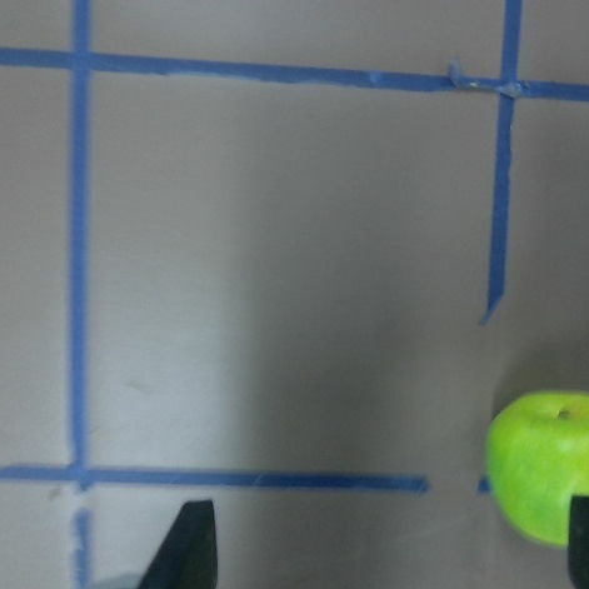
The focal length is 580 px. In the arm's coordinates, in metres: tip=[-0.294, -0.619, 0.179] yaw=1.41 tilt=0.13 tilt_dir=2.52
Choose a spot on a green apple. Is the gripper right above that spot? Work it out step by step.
Green apple: pixel (558, 444)
Spot straight below the gripper: (350, 399)
Error right in the image ≈ 0.100 m
Error up in the image ≈ -0.016 m
Image right, in the arm's axes = (cos(yaw), sin(yaw)) = (cos(1.41), sin(1.41)) = (0.160, 0.987)
Image up, in the arm's axes = (-sin(yaw), cos(yaw)) = (-0.987, 0.160)
Move = error right × image right + error up × image up = 0.100 × (0.160, 0.987) + (-0.016) × (-0.987, 0.160) = (0.032, 0.096) m
Goal = tip + move = (-0.294, -0.619) + (0.032, 0.096) = (-0.262, -0.523) m
Length of the move = √(0.032² + 0.096²) = 0.101 m
Lined up (within 0.02 m)? 0.101 ≥ 0.02, so no
